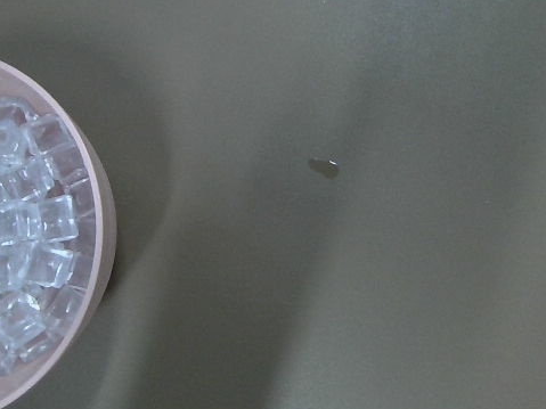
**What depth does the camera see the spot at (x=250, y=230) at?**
35.9 cm.

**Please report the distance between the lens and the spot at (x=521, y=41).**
35.0 cm.

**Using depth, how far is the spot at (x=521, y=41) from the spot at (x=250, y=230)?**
22.3 cm.

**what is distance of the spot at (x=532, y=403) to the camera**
33.8 cm.

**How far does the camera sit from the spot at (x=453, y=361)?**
34.3 cm.

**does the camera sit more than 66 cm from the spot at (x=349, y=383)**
No.

